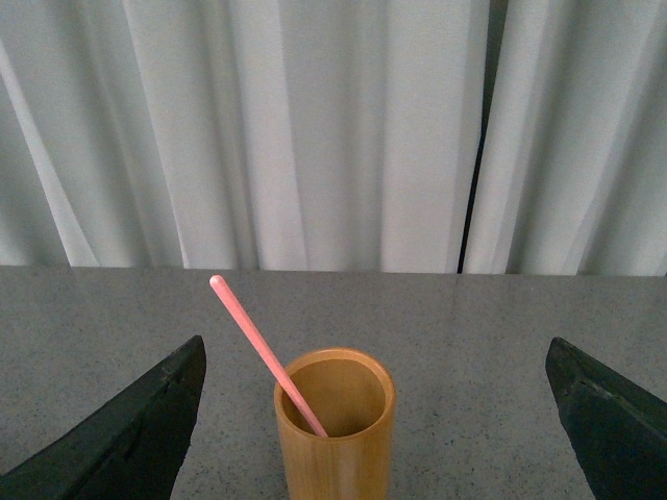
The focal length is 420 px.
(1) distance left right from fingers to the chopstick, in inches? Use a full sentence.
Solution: Seen from the wrist camera, the chopstick is offset from the fingertips by 2.1in to the left.
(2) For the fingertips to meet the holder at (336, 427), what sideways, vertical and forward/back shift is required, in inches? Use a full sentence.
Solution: The move that takes the tool tip to the holder, in its own frame, is 0.3in to the left, 8.9in down and 5.9in forward.
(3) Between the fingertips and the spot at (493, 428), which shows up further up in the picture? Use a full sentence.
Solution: The fingertips are further up in the picture.
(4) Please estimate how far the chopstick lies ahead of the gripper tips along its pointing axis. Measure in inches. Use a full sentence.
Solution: The chopstick lies ahead of the gripper tips, along the gripper axis, by 4.8in.
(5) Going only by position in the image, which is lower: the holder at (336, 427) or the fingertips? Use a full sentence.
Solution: In the image, the holder at (336, 427) appears lower than the fingertips.
